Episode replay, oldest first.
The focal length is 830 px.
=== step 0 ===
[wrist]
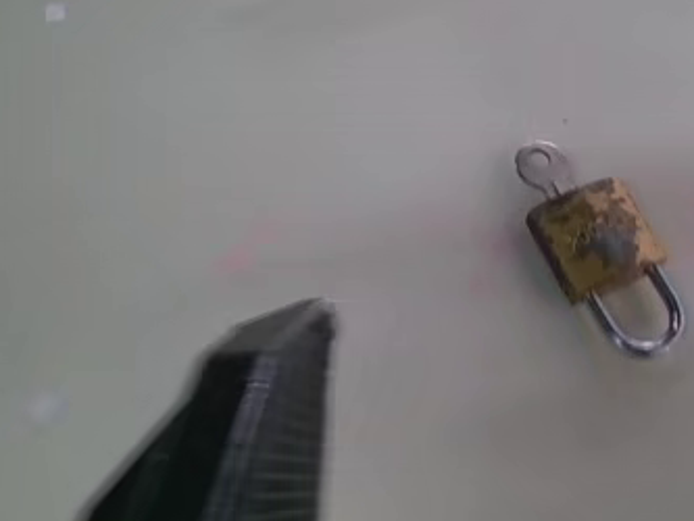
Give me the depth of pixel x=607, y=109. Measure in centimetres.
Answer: approximately 18.8 cm
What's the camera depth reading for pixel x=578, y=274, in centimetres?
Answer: approximately 16.8 cm
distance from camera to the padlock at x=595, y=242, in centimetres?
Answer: approximately 17.1 cm
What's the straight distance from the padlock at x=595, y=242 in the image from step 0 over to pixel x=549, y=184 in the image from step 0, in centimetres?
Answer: approximately 1.8 cm
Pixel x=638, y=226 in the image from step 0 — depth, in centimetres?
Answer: approximately 17.3 cm
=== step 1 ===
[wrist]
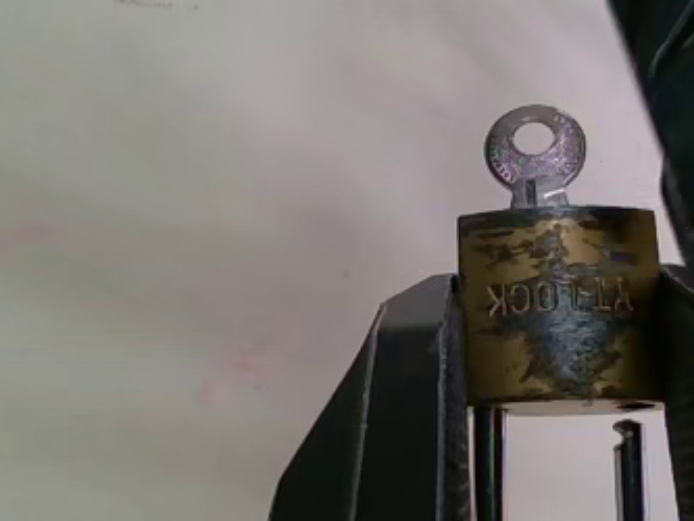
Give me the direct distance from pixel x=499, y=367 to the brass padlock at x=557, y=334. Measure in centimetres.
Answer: approximately 0.8 cm
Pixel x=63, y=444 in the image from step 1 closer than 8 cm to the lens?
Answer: nope
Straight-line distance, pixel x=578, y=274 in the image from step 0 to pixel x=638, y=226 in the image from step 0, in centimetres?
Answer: approximately 1.9 cm
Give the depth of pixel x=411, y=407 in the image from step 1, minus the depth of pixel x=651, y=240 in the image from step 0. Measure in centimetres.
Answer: -10.1 cm
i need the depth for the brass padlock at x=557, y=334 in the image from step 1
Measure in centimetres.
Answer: approximately 9.0 cm
